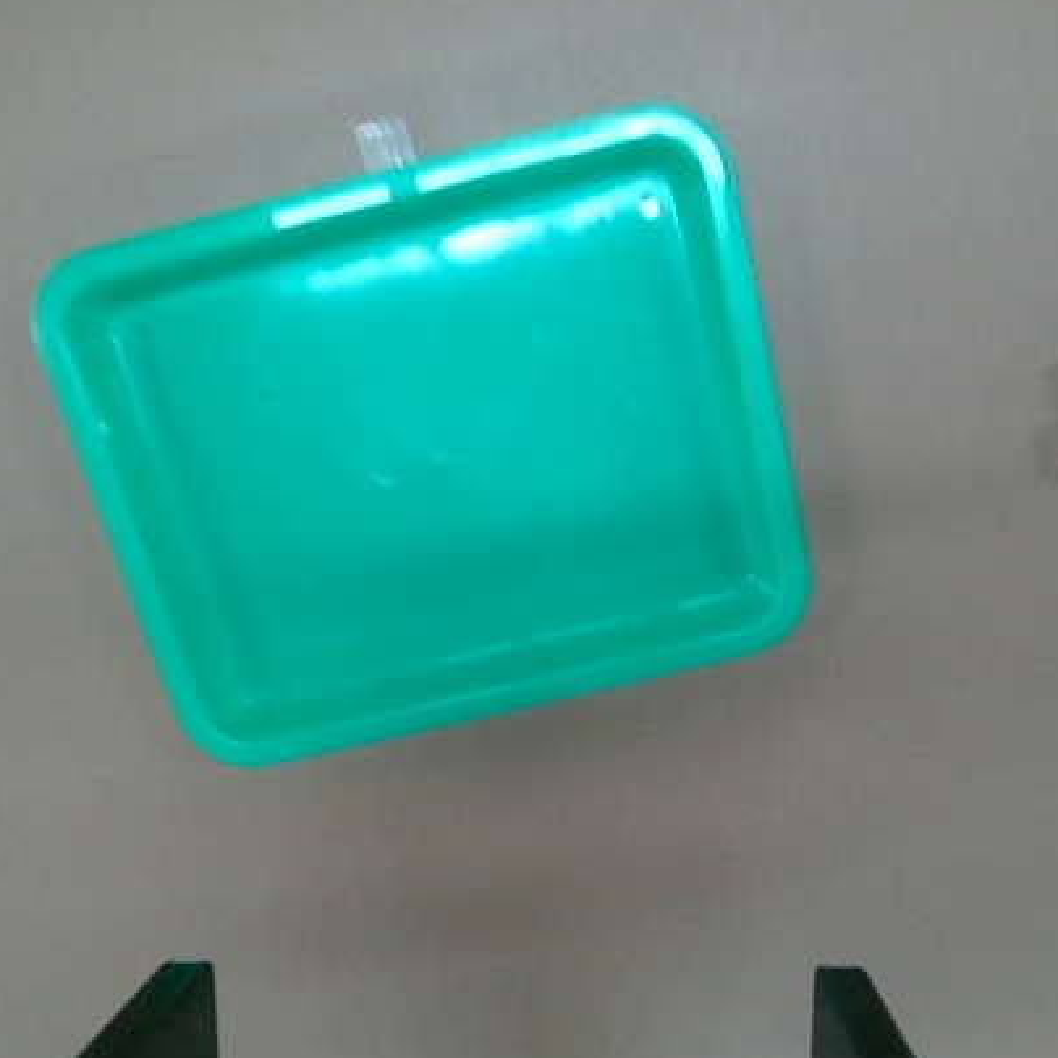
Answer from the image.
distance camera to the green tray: 51.4cm.
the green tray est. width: 33.2cm.
